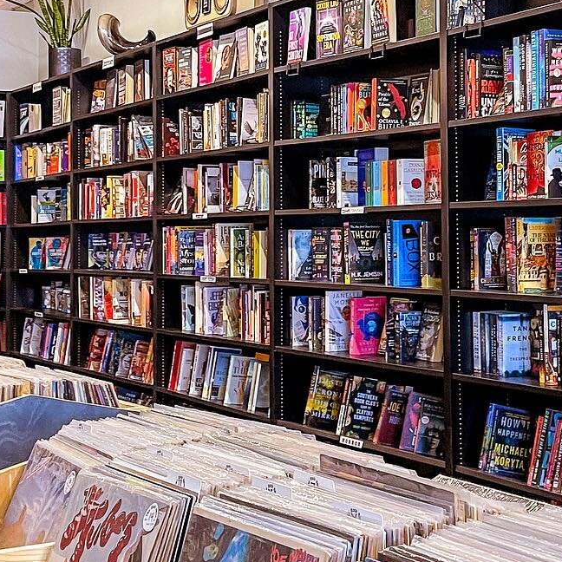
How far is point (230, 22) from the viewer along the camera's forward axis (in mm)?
4874

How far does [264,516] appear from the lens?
1.48 m

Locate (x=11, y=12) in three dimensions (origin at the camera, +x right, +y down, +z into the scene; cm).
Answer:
(-182, -182, 778)

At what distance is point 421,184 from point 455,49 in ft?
1.68

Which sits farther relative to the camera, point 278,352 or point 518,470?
point 278,352

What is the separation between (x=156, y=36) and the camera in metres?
6.17

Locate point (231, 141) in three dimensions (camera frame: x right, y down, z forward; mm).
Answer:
(-216, -605, 4986)

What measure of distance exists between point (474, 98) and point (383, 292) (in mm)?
844

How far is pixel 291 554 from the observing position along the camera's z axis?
134cm

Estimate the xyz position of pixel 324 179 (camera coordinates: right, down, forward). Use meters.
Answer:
(0.17, -0.39, 4.44)

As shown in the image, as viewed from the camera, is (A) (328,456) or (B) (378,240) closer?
(A) (328,456)

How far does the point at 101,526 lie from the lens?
172 cm

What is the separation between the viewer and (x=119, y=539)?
166 centimetres

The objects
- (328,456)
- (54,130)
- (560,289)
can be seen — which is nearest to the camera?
(328,456)

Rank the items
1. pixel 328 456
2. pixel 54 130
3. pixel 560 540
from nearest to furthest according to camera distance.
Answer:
1. pixel 560 540
2. pixel 328 456
3. pixel 54 130

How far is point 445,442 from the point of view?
12.2ft

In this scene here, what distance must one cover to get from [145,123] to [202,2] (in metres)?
0.84

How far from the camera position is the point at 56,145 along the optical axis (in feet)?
22.8

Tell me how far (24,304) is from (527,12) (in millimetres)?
4921

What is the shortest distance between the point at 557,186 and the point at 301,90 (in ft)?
5.02

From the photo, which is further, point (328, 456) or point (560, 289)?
point (560, 289)

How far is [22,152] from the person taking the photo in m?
7.45

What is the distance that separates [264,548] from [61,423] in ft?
4.07
